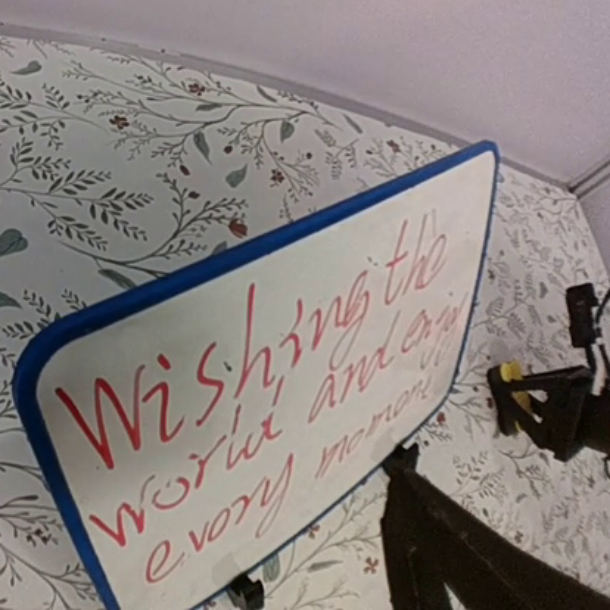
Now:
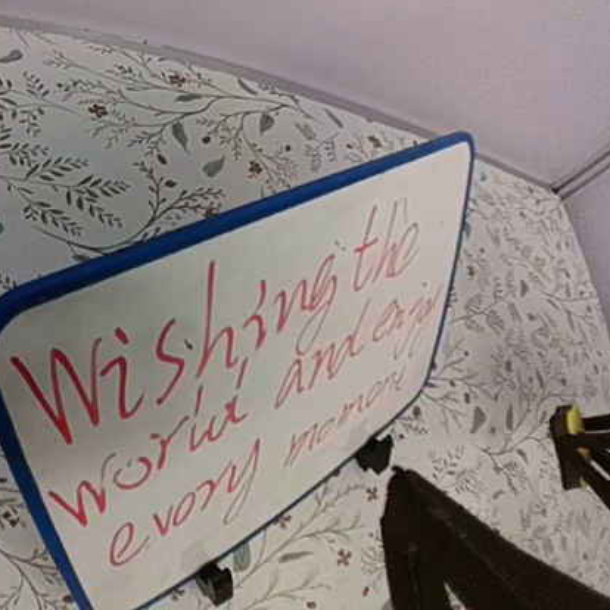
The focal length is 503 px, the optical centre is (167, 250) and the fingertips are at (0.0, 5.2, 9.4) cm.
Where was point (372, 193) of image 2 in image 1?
[402, 208]
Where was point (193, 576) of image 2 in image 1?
[225, 589]
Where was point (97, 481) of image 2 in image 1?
[137, 502]
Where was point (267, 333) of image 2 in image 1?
[302, 351]
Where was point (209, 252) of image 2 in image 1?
[250, 275]
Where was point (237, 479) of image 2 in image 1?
[271, 493]
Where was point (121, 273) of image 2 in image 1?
[165, 300]
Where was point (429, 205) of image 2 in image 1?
[456, 216]
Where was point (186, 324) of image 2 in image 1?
[226, 347]
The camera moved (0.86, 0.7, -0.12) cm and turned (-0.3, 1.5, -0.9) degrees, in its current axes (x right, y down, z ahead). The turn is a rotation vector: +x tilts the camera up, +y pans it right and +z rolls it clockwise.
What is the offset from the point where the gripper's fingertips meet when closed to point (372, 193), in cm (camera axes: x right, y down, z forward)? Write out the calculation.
Same point in image 1: (402, 208)
Lens distortion: too large to triangulate
Depth by eye ≈ 21.2 cm
Right of the camera ≈ 9.1 cm
Down from the camera ≈ -2.5 cm
From the fingertips = (right, down, depth) − fingertips = (9.1, -2.5, 21.2) − (0.0, 5.2, 9.4) = (9.1, -7.7, 11.8) cm
Between the fingers? no
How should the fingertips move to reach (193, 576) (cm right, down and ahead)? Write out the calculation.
Same point in image 1: (225, 589)
Lens distortion: too large to triangulate
Depth by eye ≈ 24.5 cm
Right of the camera ≈ 1.5 cm
Down from the camera ≈ 18.6 cm
From the fingertips = (right, down, depth) − fingertips = (1.5, 18.6, 24.5) − (0.0, 5.2, 9.4) = (1.5, 13.4, 15.1) cm
Between the fingers? no
